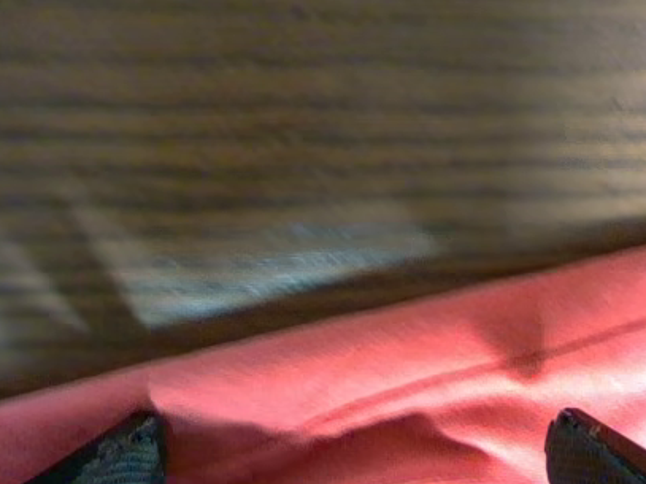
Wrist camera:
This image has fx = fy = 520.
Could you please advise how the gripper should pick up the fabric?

Please pinch a raised fold gently between the fingers and lift it slowly.

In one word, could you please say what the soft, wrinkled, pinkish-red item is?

Cloth

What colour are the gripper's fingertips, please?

Black or dark grey

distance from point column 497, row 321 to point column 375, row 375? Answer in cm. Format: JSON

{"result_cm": 2.8}

